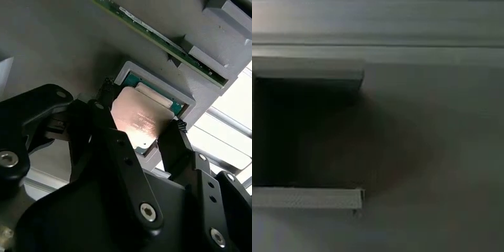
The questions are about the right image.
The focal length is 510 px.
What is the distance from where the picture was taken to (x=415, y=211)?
16.6cm

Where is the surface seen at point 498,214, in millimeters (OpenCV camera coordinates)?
(39, 29, 169)

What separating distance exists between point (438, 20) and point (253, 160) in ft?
0.28

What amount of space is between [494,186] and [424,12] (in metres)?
0.06

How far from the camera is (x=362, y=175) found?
0.17m

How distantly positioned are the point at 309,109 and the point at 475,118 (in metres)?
0.06

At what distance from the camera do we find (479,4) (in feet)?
0.61

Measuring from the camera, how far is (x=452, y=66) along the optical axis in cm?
17.4

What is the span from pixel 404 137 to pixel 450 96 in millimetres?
20

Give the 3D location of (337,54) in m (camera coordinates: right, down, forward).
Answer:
(-0.014, -0.024, 0.178)

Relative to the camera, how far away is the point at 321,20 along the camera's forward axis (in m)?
0.18

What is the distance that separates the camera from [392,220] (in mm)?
165

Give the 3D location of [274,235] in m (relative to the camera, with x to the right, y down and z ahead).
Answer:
(-0.033, 0.035, 0.160)

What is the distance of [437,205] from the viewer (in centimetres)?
16.7

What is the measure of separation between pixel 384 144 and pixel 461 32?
1.92 inches

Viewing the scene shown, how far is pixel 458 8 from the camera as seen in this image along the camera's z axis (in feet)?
0.60

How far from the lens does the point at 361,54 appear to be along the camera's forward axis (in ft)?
0.59
